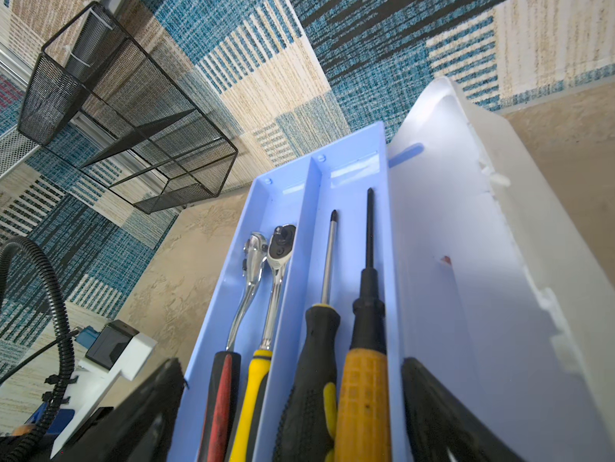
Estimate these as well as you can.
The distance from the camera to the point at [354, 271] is 147 mm.
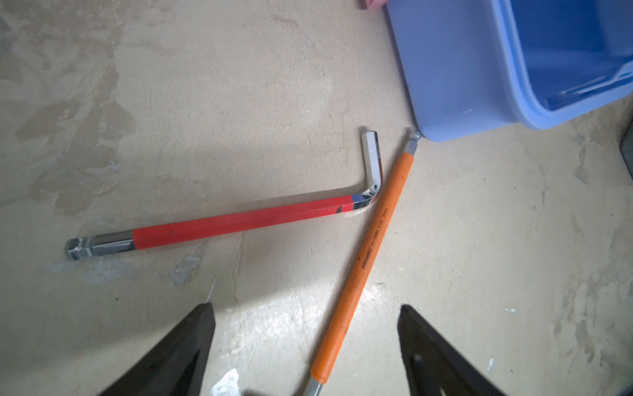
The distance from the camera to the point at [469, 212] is 199 mm.
